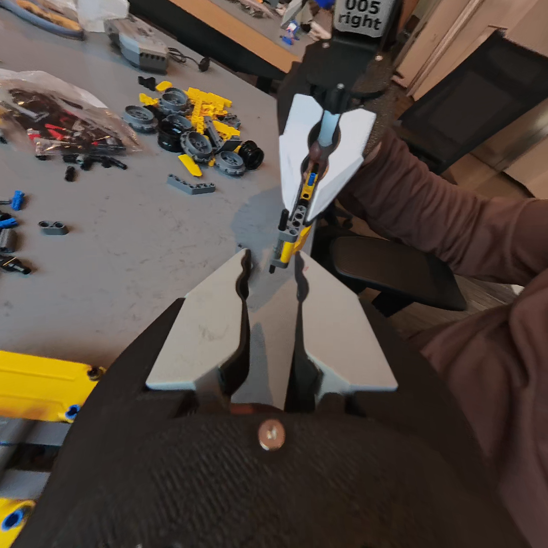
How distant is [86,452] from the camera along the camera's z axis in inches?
1.98

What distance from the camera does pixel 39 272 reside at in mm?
158

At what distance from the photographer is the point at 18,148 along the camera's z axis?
0.203 metres

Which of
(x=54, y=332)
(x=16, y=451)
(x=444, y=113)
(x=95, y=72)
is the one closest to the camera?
(x=16, y=451)

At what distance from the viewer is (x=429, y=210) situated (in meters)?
0.336

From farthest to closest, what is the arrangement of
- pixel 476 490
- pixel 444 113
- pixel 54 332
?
pixel 444 113, pixel 54 332, pixel 476 490

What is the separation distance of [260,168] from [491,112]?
0.999 m

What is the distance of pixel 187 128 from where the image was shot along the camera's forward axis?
0.295 m

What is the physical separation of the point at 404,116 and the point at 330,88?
1.238m

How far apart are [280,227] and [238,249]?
9.6 centimetres

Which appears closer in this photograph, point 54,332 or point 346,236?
point 54,332

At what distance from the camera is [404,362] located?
0.069 m

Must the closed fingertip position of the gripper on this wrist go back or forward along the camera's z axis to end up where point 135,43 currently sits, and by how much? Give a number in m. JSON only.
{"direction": "forward", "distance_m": 0.177}

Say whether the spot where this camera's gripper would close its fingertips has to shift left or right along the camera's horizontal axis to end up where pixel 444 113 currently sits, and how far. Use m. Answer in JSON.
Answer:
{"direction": "right", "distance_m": 0.702}

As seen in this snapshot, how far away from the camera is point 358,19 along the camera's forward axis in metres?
0.172

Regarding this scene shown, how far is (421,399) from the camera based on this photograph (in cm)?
6.0

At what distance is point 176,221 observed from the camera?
227 millimetres

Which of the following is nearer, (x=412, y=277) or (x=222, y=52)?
(x=412, y=277)

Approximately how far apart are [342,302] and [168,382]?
66 mm

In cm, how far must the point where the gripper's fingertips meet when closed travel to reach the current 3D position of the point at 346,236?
21.0

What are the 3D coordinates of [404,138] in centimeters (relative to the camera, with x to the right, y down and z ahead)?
(39.5, -41.1, 69.9)

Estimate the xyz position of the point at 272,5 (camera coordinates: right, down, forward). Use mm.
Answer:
(-5, -699, 599)

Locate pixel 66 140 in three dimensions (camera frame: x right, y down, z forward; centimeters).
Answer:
(-19.7, -12.7, 21.8)

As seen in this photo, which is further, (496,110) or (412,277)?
(496,110)

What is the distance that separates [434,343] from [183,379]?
30.3cm

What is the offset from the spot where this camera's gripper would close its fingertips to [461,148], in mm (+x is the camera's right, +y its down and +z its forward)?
(682, -442, 685)

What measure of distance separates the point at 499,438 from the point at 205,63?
2.172 feet
